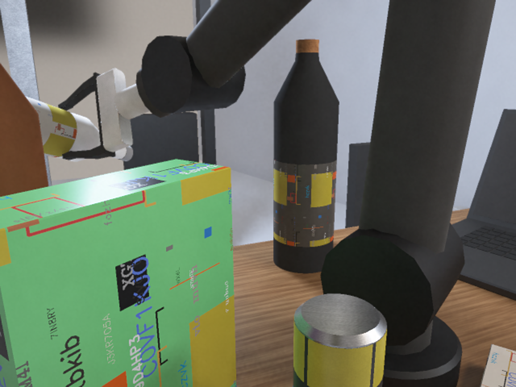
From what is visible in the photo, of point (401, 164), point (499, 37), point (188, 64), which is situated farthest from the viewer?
point (499, 37)

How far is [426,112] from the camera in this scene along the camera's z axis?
1.002 ft

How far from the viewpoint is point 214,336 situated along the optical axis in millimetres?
317

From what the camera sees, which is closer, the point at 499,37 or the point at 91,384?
the point at 91,384

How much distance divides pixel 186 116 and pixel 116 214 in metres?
1.94

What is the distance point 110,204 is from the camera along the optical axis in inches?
8.85

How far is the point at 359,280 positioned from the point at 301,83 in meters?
0.28

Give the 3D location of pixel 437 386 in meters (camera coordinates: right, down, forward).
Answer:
(0.147, 0.158, 0.348)

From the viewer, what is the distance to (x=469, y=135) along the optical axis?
256.6cm

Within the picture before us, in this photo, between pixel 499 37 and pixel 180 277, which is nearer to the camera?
pixel 180 277

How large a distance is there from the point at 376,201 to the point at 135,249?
196 mm

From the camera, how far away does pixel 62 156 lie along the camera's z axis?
0.66 metres

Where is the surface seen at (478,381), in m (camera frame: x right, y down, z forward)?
(0.198, 0.169, 0.382)

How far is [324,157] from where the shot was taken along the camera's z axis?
55.5 centimetres

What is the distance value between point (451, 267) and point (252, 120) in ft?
13.34

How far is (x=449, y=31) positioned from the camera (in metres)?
0.29

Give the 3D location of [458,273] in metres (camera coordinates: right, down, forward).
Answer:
(0.178, 0.071, 0.377)

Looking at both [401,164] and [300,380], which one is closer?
[300,380]

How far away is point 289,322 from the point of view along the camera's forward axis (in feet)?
1.57

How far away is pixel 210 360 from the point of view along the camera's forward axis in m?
0.32

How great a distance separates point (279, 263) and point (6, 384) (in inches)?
16.93

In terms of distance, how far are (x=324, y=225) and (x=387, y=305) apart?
249 mm

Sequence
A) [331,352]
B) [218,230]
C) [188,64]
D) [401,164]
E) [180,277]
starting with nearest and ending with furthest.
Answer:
[331,352] < [180,277] < [218,230] < [401,164] < [188,64]
